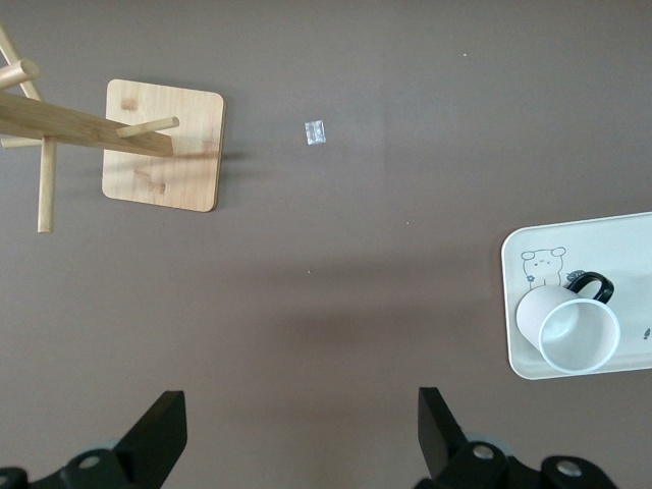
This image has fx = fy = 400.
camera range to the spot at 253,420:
0.59 metres.
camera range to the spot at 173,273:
0.57 metres.
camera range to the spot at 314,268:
0.55 metres.
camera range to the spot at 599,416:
0.56 metres.
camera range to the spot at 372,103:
0.52 metres.
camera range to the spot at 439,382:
0.57 metres.
